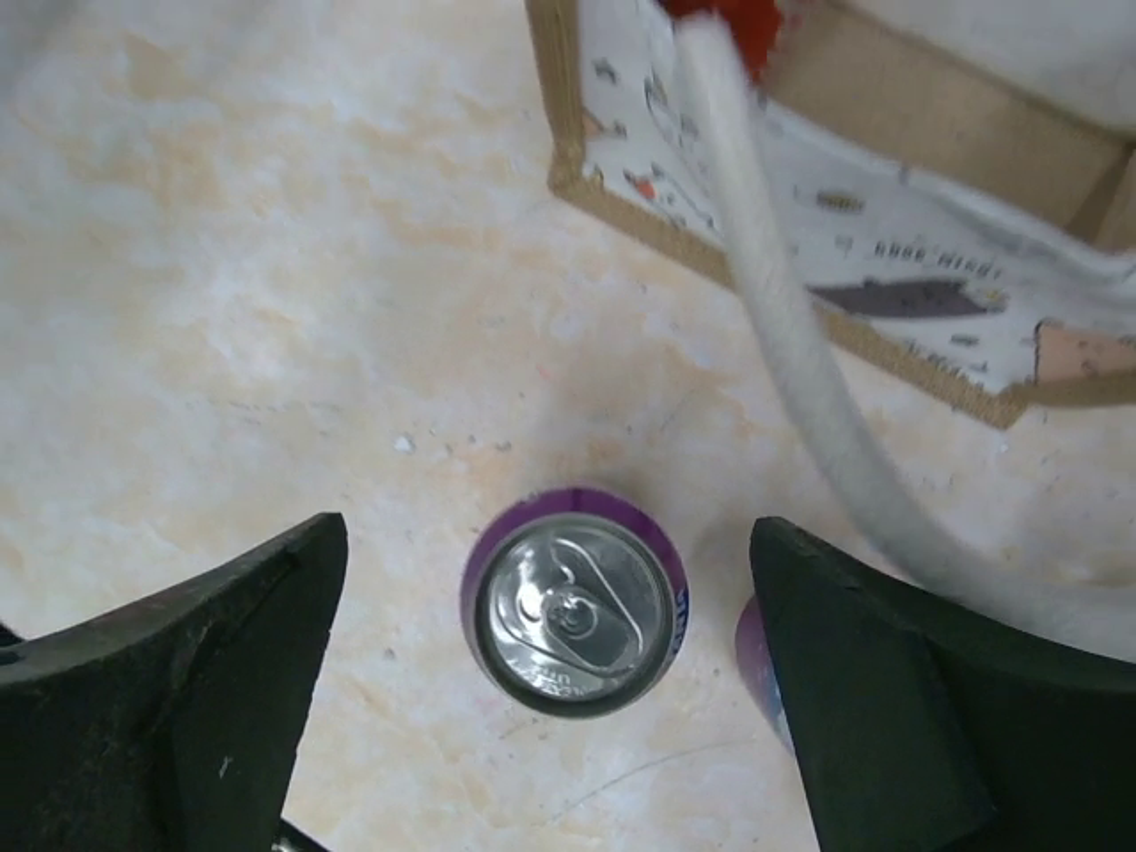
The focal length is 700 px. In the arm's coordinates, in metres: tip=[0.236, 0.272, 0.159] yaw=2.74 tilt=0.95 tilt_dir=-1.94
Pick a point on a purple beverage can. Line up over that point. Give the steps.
Purple beverage can: pixel (574, 584)
Going straight down, the gripper lands at: (557, 517)
Gap right in the image ≈ 0.005 m
Gap up in the image ≈ -0.017 m
Image right, in the arm's axes = (cos(yaw), sin(yaw)) = (cos(2.74), sin(2.74)) = (-0.920, 0.391)
Image up, in the arm's axes = (-sin(yaw), cos(yaw)) = (-0.391, -0.920)
Move = gap right × image right + gap up × image up = 0.005 × (-0.920, 0.391) + (-0.017) × (-0.391, -0.920) = (0.002, 0.018) m
Target = tip + move = (0.236, 0.272) + (0.002, 0.018) = (0.238, 0.290) m
Length of the move = √(0.002² + 0.018²) = 0.018 m
Lined up to begin with (within 0.02 m)? 0.018 < 0.02, so yes
